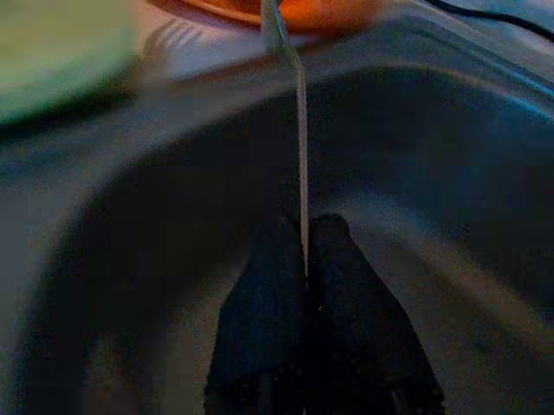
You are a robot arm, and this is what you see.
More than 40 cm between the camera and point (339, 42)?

nope

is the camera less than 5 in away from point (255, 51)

nope

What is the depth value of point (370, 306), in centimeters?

about 6.2 cm

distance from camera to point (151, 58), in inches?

about 8.1 in

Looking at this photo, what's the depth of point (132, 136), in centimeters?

about 16.1 cm

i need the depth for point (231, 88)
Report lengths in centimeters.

about 20.3 cm

